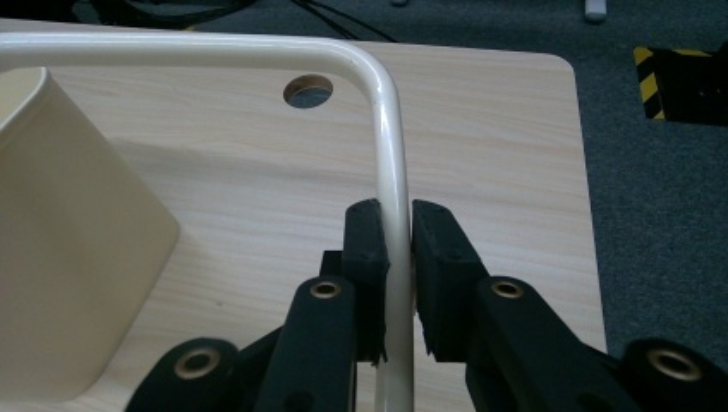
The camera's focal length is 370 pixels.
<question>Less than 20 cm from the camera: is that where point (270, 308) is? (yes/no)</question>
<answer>No</answer>
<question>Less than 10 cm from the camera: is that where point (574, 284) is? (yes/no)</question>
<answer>No</answer>
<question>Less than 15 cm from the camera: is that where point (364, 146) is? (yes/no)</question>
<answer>No</answer>
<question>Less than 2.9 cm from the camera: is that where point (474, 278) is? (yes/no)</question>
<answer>No</answer>
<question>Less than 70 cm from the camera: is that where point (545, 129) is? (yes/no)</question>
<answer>Yes</answer>
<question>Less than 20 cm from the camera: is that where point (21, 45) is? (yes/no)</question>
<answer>Yes</answer>
